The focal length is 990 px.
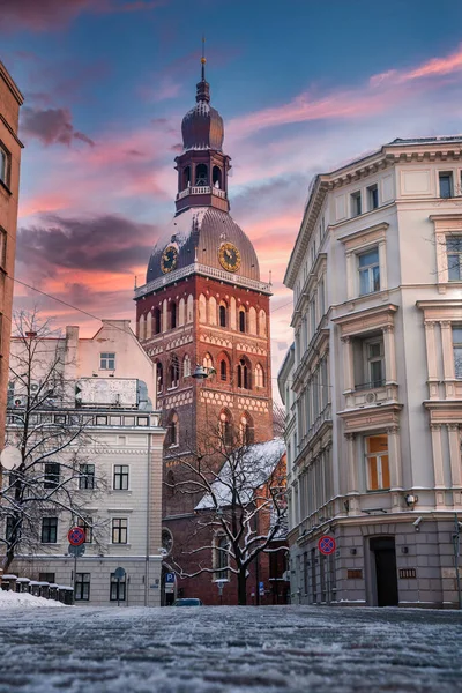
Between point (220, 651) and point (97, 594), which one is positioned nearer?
point (220, 651)

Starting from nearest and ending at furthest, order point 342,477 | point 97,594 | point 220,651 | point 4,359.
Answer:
point 220,651
point 4,359
point 342,477
point 97,594

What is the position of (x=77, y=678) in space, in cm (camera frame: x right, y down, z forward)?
(-75, 162, 483)

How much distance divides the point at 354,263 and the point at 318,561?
12.7m

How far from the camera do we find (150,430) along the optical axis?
196 feet

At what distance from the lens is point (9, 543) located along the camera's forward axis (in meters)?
37.3

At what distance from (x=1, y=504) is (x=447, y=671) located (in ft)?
112

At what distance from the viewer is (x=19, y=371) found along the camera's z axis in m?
67.2

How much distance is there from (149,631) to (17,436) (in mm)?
34773

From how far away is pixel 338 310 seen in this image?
3728 cm

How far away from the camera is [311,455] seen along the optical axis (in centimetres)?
4400

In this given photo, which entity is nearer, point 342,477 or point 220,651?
point 220,651

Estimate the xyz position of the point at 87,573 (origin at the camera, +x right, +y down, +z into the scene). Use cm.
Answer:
(-826, 1303, 5694)

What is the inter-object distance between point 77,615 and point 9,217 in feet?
55.8

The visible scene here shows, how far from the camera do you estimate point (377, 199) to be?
37.6 m

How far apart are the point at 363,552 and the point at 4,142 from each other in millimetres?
17951

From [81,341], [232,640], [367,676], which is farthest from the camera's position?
[81,341]

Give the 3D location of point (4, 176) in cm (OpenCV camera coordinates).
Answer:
(-713, -535, 3114)

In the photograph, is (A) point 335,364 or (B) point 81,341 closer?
(A) point 335,364

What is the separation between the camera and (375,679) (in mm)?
4840

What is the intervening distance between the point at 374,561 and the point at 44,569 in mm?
27682

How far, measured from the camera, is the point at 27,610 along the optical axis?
2069 cm

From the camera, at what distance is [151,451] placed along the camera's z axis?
196 ft
